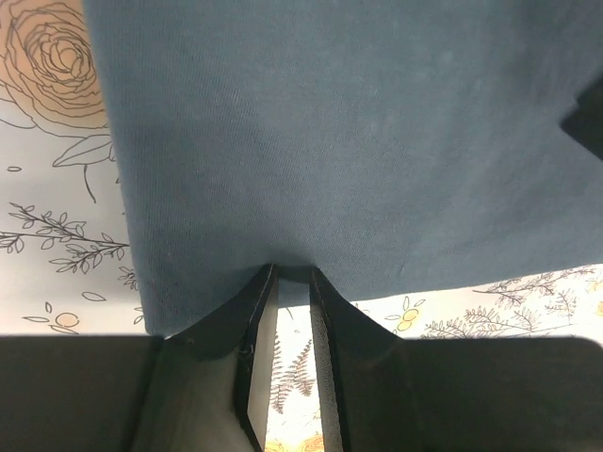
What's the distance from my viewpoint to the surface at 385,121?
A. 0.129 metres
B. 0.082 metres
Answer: A. 0.129 metres
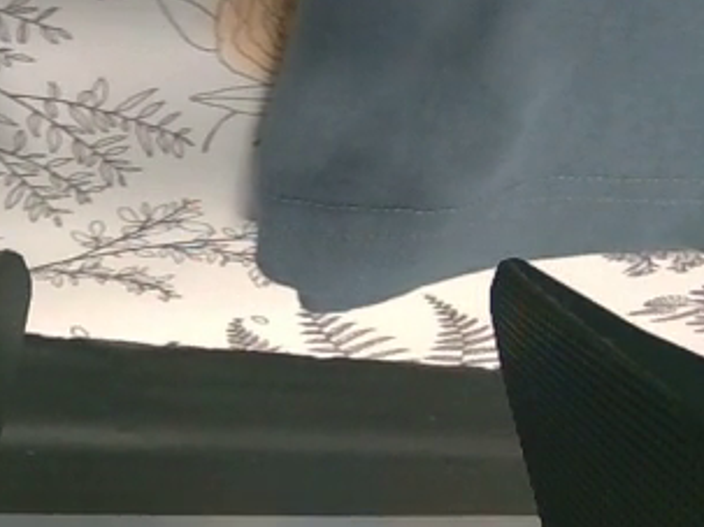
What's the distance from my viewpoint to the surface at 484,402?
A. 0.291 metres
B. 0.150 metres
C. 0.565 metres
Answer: A. 0.291 metres
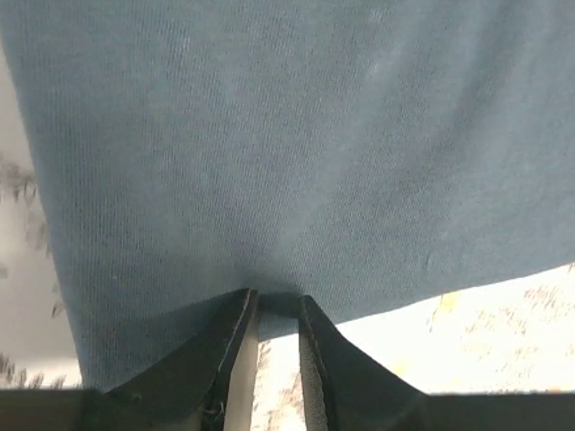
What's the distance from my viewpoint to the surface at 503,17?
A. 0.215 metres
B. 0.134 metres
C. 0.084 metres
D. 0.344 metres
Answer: B. 0.134 metres
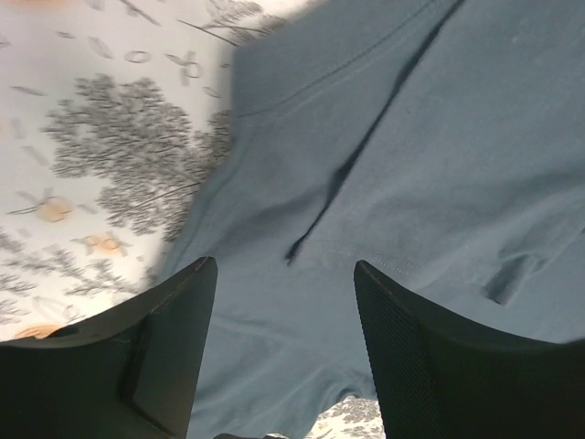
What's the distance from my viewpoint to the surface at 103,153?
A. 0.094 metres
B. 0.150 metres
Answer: B. 0.150 metres
